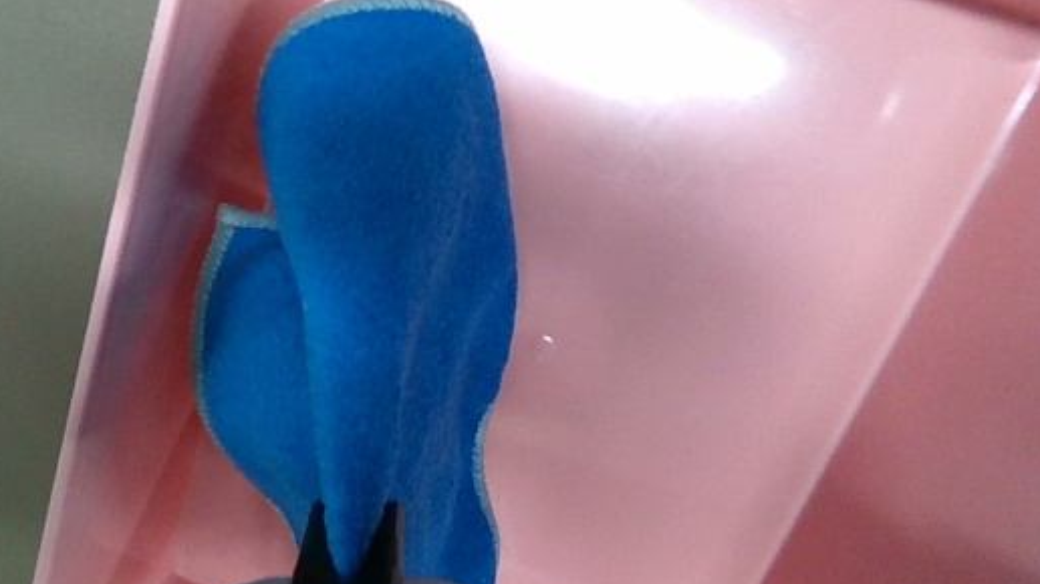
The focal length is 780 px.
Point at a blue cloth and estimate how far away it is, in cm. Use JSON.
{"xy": [353, 313], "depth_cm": 15.5}
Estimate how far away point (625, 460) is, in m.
0.294
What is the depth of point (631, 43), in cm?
25.5
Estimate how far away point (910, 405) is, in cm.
24.7
